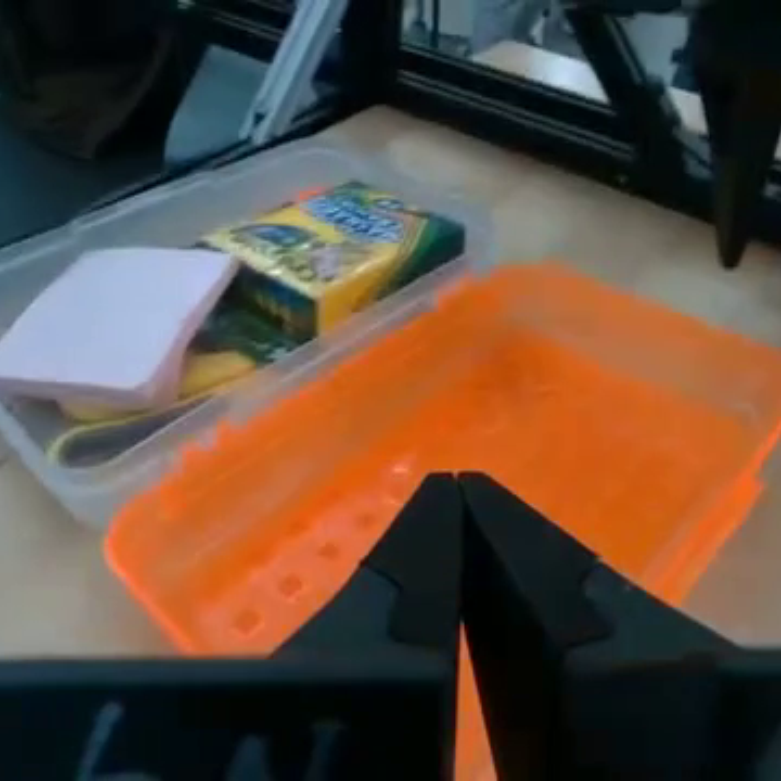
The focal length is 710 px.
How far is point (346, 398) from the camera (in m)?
0.276
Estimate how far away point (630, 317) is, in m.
0.306
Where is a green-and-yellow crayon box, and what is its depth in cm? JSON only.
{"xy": [333, 250], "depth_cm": 30.9}
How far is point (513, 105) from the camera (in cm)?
48.2
